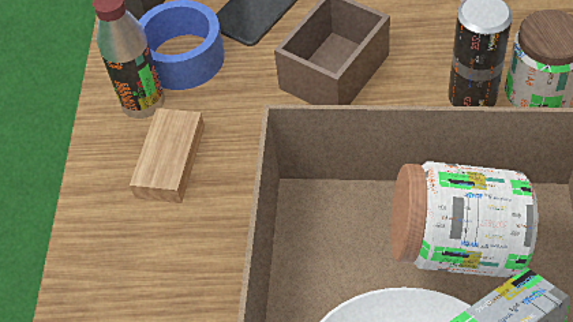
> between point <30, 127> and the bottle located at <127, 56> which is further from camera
Point <30, 127> is farther.
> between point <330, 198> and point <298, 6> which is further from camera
Point <298, 6> is farther.
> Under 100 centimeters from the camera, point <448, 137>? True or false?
true
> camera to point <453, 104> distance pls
Estimated at 87.1 centimeters.
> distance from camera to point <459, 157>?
Its depth is about 78.5 centimeters.
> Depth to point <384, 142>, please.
I'd estimate 77.5 centimeters.
